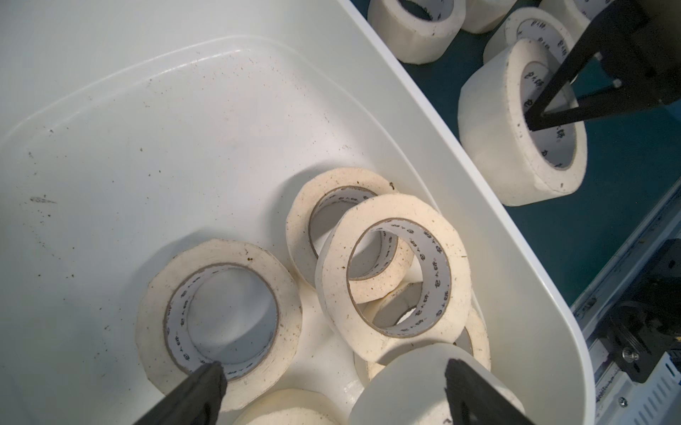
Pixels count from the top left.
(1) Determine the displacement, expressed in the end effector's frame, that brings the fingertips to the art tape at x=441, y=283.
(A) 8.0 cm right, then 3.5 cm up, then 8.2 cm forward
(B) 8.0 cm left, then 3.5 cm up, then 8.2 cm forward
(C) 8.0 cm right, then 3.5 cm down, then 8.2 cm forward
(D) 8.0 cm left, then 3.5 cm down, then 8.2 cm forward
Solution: (C) 8.0 cm right, then 3.5 cm down, then 8.2 cm forward
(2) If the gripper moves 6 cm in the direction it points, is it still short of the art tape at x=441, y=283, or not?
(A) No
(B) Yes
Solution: (B) Yes
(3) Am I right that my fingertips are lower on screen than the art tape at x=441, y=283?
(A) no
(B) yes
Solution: (B) yes
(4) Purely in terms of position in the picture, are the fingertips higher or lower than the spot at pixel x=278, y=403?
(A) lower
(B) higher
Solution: (B) higher
